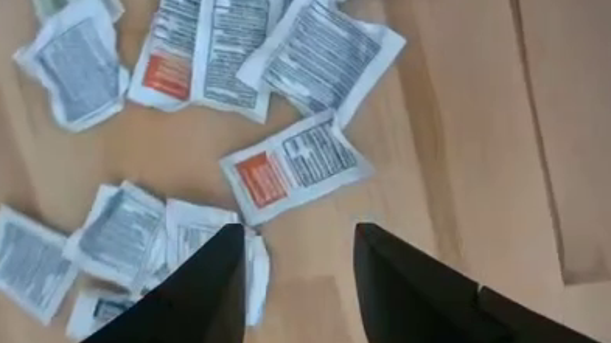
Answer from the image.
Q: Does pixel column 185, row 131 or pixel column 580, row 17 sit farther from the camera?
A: Pixel column 185, row 131, it's more distant.
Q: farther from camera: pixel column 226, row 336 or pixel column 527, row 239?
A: I'd go with pixel column 527, row 239.
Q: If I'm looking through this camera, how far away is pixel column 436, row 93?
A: Close to 0.200 m.
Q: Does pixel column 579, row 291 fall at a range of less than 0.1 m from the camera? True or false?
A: false
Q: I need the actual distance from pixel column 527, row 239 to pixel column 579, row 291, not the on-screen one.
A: My estimate is 0.029 m.
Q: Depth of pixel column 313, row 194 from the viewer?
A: Looks like 0.215 m.
